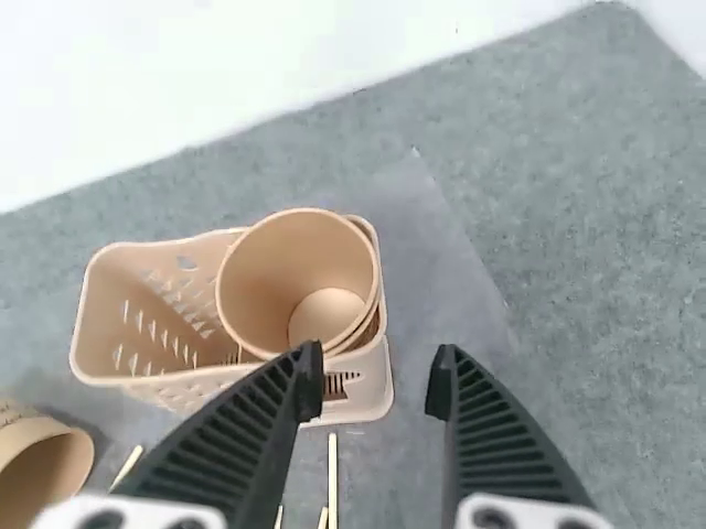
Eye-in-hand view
the surface at [301, 438] distance to camera (inches): 14.2
which farther the surface at [502, 29] or the surface at [303, 405]: surface at [502, 29]
deeper of the surface at [483, 196] and the surface at [629, 367]: surface at [483, 196]
